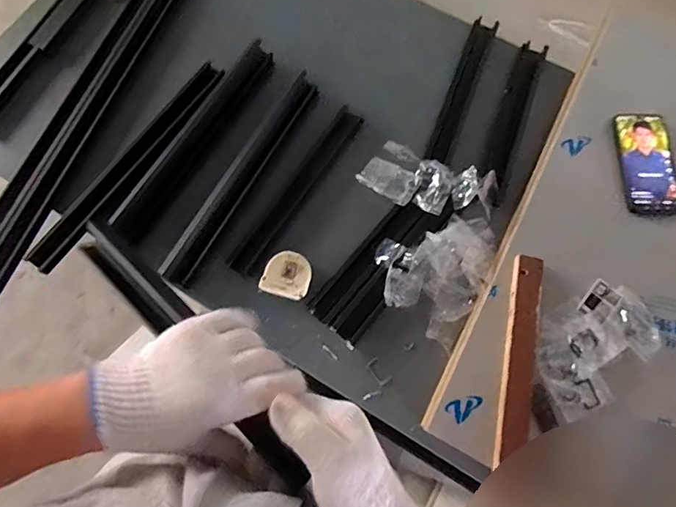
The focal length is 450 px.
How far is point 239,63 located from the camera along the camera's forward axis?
2.413 feet

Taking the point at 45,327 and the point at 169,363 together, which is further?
the point at 45,327

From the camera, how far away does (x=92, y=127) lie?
72.3cm

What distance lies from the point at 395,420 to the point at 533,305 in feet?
0.790

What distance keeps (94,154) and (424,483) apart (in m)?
1.152

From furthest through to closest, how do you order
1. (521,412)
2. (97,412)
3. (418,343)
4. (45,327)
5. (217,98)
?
(45,327), (217,98), (418,343), (521,412), (97,412)

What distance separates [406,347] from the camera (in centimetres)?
64.7

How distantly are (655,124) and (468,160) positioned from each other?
284mm

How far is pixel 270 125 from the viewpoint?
69.5 cm

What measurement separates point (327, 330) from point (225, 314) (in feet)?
0.888

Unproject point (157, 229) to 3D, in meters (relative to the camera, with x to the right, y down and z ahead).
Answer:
(-0.285, -0.038, 0.691)

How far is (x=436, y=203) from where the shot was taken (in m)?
0.676

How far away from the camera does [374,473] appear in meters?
0.338

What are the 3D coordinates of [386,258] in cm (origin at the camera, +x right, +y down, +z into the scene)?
(6.9, 0.8, 64.8)

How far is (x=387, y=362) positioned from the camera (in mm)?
640

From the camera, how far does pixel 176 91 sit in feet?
2.451

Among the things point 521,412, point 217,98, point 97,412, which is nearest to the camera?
point 97,412

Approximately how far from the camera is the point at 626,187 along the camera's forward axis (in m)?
0.674

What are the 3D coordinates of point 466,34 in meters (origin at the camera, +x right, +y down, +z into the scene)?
(0.225, -0.385, 0.787)

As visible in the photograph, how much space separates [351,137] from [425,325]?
328 mm

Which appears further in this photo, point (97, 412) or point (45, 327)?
point (45, 327)

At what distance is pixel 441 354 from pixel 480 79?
0.456m
